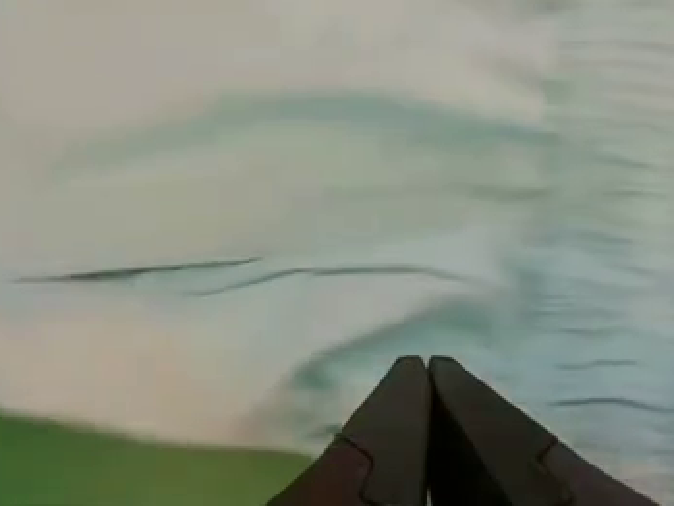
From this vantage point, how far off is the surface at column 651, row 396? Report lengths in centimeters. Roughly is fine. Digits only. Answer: 20
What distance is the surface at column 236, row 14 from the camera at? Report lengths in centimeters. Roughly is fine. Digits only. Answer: 21
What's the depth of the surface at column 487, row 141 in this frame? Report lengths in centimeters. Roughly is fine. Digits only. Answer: 21
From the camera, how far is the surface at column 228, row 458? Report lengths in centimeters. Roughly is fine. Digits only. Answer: 20
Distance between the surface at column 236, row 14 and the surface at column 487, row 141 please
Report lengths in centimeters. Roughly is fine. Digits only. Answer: 10
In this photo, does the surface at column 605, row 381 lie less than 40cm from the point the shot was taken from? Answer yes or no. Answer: yes
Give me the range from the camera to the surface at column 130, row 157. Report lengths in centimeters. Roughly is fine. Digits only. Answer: 21
